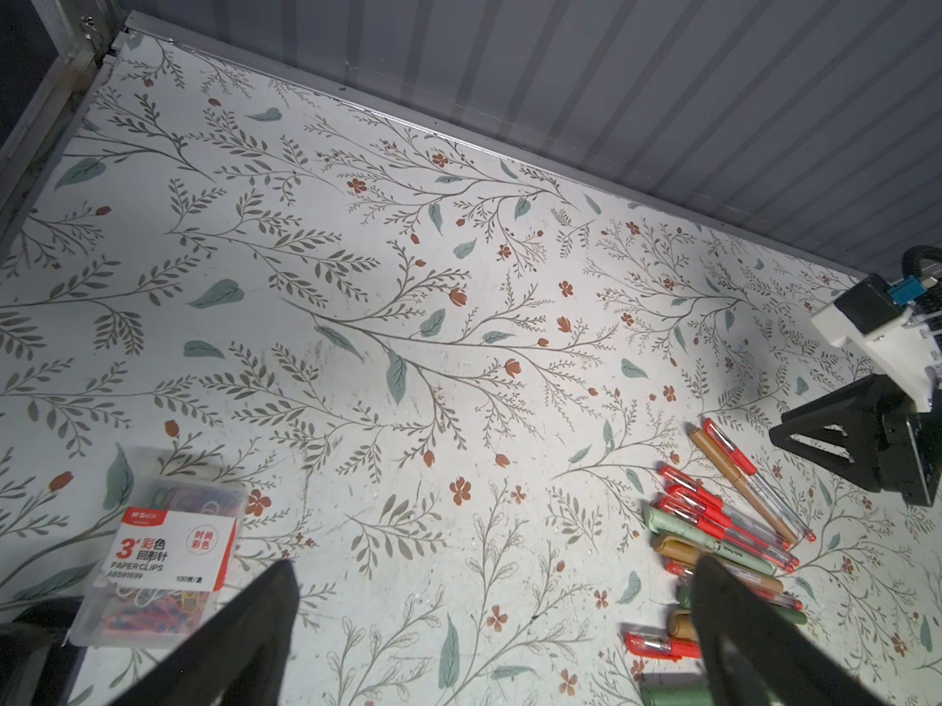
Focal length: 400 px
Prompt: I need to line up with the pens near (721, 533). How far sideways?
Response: 20.1 centimetres right.

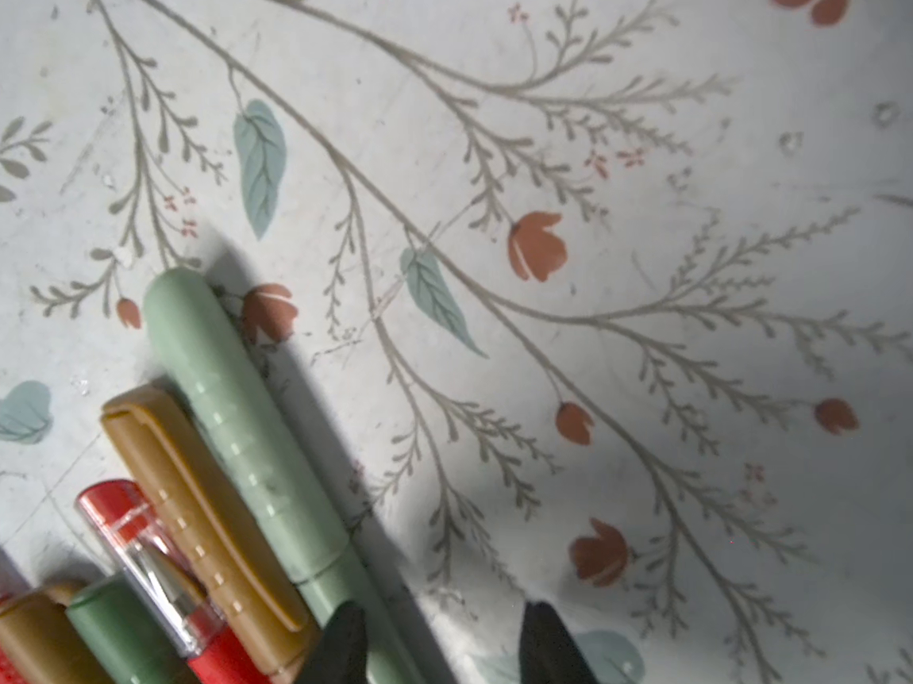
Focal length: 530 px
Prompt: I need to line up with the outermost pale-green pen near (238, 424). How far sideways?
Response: 3.9 centimetres left.

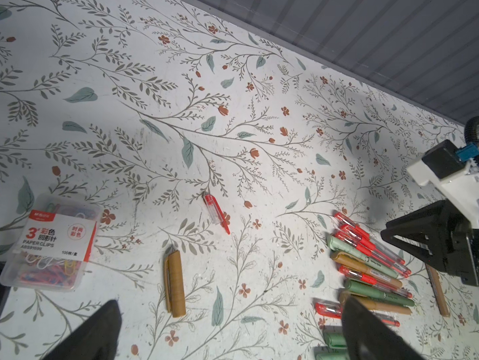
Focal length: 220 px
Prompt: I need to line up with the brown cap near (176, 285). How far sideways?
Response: 5.2 centimetres left.

